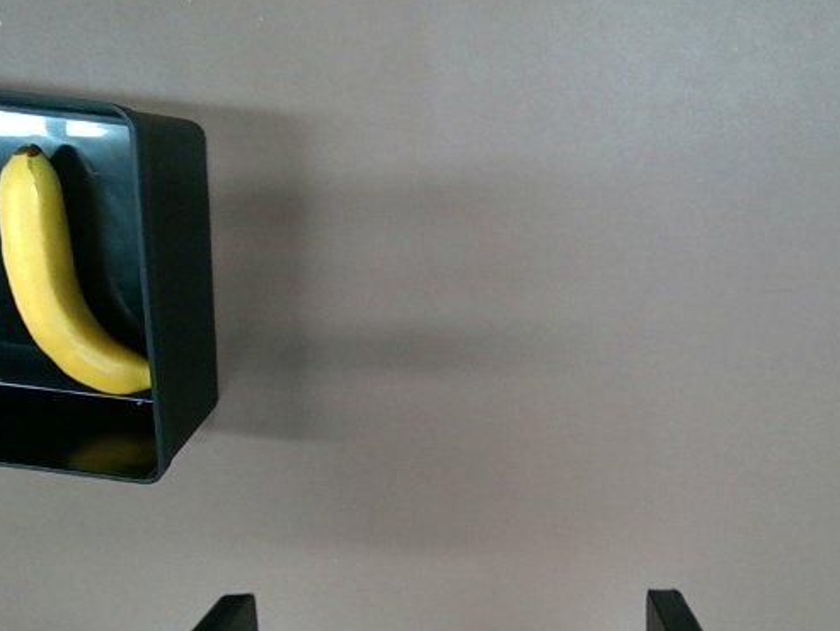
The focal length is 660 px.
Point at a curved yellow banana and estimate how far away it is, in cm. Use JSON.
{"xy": [36, 246], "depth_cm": 45.6}
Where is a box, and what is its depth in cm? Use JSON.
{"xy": [149, 220], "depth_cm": 39.0}
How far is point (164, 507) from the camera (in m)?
0.572
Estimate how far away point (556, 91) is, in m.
0.435
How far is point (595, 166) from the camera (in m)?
0.449
